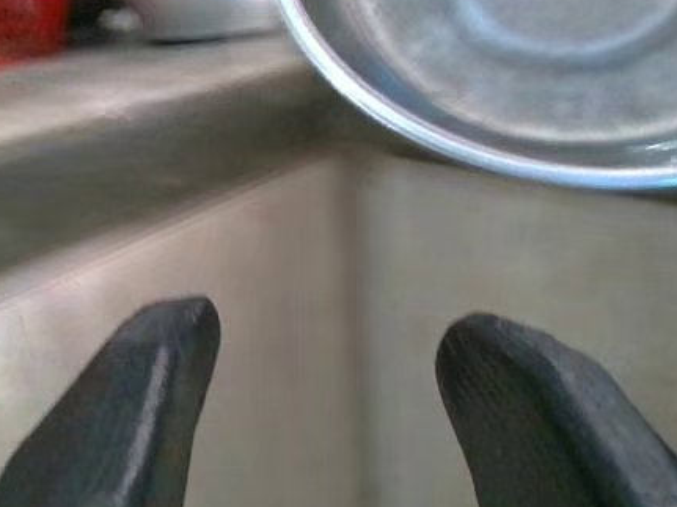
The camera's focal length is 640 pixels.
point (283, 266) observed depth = 57.9 cm
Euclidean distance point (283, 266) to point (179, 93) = 18.9 cm
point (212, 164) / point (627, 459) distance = 44.6 cm
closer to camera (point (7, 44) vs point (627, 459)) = Point (627, 459)
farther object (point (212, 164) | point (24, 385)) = Point (212, 164)
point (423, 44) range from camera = 18.0 cm
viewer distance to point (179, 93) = 45.3 cm
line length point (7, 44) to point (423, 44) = 66.1 cm
